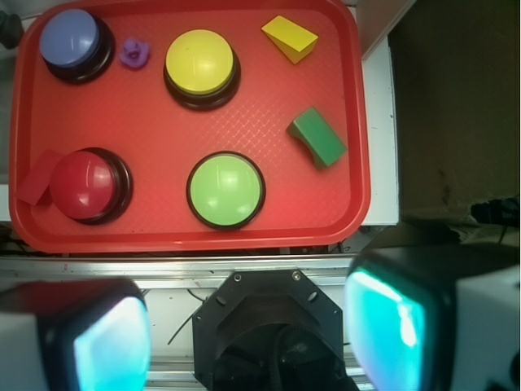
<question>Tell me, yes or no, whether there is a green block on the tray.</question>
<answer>Yes, there is one.</answer>
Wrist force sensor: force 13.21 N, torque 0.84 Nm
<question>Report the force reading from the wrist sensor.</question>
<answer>13.21 N</answer>
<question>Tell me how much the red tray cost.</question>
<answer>Can't tell from the photo.</answer>
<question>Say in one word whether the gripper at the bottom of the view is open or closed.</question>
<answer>Open</answer>
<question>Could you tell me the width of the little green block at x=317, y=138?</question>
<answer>1.4 in</answer>
